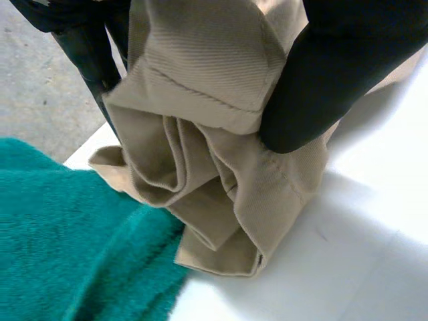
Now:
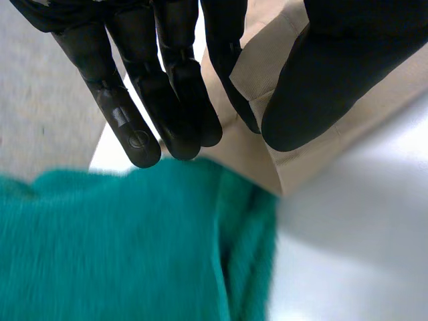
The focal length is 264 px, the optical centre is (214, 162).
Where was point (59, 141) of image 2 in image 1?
[55, 118]
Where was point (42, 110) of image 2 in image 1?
[53, 83]
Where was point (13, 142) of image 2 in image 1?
[10, 101]
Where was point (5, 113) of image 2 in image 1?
[15, 72]
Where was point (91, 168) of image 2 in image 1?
[74, 155]
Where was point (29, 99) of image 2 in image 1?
[45, 68]
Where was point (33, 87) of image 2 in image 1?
[55, 59]
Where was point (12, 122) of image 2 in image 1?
[18, 82]
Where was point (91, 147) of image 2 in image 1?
[84, 136]
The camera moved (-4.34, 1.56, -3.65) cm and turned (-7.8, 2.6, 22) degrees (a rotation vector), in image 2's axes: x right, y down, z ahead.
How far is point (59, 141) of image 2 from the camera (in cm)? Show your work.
Same point in image 1: (55, 118)
Lens distortion: small
With the camera's turn undone = (55, 118) rotated by (7.8, -2.6, -22) degrees = (23, 148)
Shift in x = 23 − 59 = -36 px
Pixels from centre = 23 − 214 = -191 px
Depth = (focal length × move right − pixels from centre × move ahead) / shift = (264 × (-4.34) − (-191) × (-3.65)) / (-36) = (-1145.76 − 697.15) / (-36) = -1842.91 / (-36) = 51.2 cm
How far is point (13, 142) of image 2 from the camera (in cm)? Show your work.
Same point in image 1: (10, 101)
Lens distortion: small
With the camera's turn undone = (10, 101) rotated by (7.8, -2.6, -22) degrees = (-30, 149)
Shift in x = -30 − 13 = -43 px
Pixels from centre = -30 − 214 = -244 px
Depth = (focal length × move right − pixels from centre × move ahead) / shift = (264 × (-4.34) − (-244) × (-3.65)) / (-43) = (-1145.76 − 890.6) / (-43) = -2036.36 / (-43) = 47.4 cm
